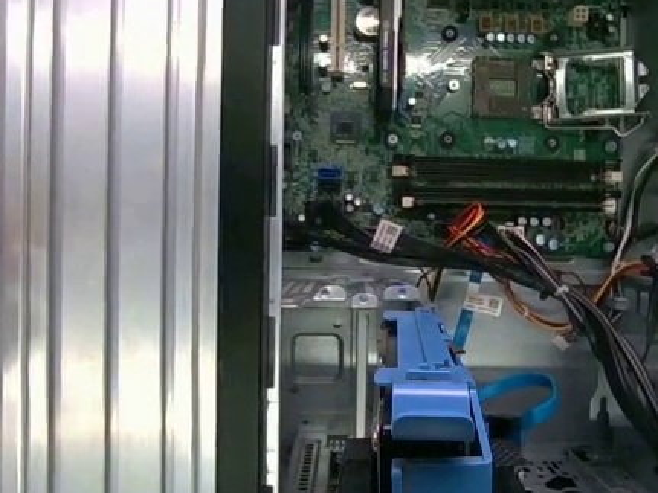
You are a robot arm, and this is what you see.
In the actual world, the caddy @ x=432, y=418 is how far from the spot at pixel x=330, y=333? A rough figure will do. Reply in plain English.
Looks like 32 cm.

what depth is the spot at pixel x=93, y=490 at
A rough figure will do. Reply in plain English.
45 cm from the camera.

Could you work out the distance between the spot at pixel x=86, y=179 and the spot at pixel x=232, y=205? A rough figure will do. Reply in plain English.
They're about 22 cm apart.

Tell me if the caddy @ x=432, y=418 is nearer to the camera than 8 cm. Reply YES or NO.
NO

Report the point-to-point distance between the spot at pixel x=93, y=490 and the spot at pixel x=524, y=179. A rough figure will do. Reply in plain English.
approx 38 cm

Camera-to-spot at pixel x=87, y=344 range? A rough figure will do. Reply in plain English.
45 cm.

